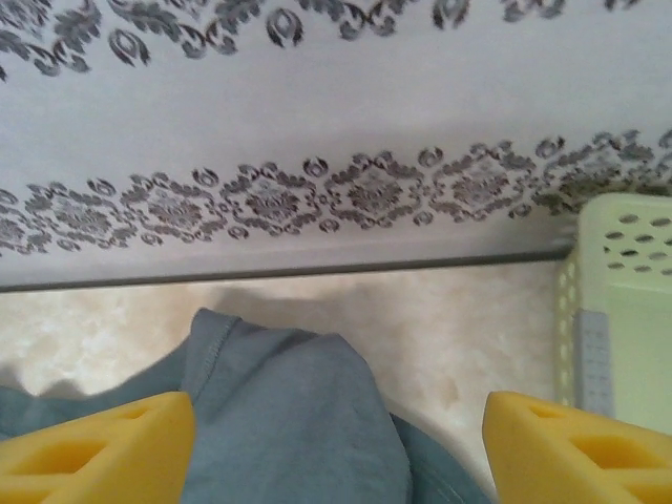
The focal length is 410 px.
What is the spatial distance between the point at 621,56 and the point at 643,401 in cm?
18.6

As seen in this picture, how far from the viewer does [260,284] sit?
296 mm

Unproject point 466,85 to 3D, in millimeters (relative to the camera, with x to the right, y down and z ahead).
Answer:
(54, -71, 171)

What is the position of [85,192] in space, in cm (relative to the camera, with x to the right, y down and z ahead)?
(-13.9, -3.5, 22.8)

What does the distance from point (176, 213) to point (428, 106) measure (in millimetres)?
157

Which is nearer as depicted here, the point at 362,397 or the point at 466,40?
the point at 466,40

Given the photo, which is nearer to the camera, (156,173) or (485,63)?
(485,63)

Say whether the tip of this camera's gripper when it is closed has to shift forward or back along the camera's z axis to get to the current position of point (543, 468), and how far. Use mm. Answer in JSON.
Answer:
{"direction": "back", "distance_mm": 24}

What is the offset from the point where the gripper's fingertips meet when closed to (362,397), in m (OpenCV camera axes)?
(0.013, 0.036, 0.115)

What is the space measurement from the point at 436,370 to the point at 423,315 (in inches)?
1.42

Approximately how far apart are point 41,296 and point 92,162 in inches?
6.53

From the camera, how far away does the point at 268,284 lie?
29.5 centimetres

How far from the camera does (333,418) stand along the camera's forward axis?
8.03 inches

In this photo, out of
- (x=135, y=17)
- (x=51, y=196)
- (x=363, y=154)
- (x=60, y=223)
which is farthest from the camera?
(x=60, y=223)

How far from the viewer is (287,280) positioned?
29.4 cm

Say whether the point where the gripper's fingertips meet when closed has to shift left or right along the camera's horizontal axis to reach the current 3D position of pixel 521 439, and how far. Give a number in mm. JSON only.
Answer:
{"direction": "right", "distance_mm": 34}

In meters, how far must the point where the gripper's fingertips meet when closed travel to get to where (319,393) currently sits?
0.122

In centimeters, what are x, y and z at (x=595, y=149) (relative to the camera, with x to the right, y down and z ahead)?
(13.1, -5.4, 20.6)

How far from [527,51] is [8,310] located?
37.5cm

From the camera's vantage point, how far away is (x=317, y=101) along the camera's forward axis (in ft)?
0.579

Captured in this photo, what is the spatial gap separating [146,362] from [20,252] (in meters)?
0.118

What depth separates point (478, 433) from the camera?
0.238 meters

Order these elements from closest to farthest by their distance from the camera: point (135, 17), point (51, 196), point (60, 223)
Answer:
point (135, 17), point (51, 196), point (60, 223)

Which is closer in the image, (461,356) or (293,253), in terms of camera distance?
(461,356)

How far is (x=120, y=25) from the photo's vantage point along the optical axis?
0.145 m

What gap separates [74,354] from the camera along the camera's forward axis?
0.287m

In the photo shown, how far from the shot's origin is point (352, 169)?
216 millimetres
